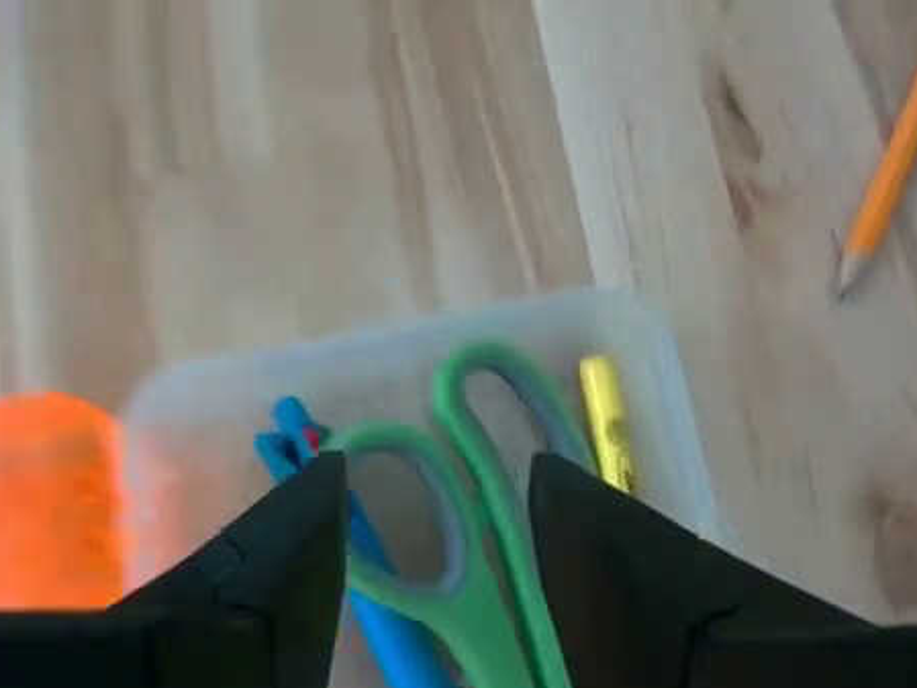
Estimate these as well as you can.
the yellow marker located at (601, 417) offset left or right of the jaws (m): right by 0.05
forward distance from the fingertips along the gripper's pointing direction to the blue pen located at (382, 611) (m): 0.04
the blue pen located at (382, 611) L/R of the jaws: left
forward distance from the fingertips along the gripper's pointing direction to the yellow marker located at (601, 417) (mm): 69
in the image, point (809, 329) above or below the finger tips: above
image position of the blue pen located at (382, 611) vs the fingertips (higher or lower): lower
